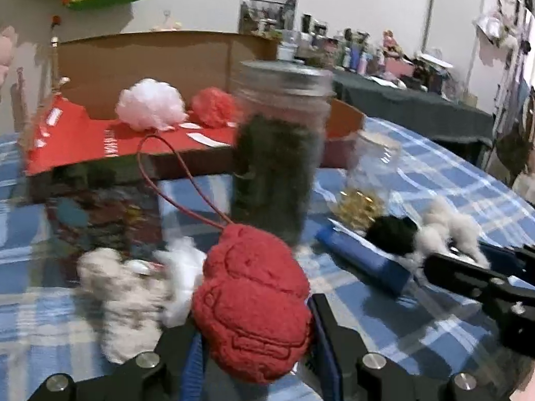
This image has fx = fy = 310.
Q: teleop here, will the red pouf at column 252, row 314 fit between the pads at 0.024 m open?
A) Yes
B) No
A: B)
Q: I'd like the distance from the camera to the metal lid at column 280, row 77.
A) 0.083 m
B) 0.151 m
A: B)
Q: Estimate how far from the lens the red pouf at column 252, row 314 is.
A) 0.021 m
B) 0.010 m
C) 0.090 m
D) 0.043 m
A: C)
Q: Measure how far the metal lid at column 280, row 77 and the red pouf at column 252, row 314 are from each other.
A) 0.120 m
B) 0.077 m
C) 0.187 m
D) 0.050 m
A: A)
